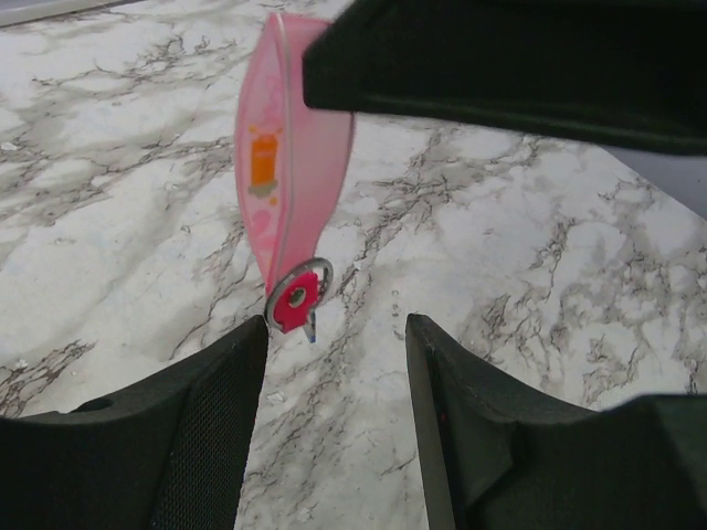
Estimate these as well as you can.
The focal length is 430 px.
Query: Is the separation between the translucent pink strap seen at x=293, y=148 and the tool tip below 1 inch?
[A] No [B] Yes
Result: [A]
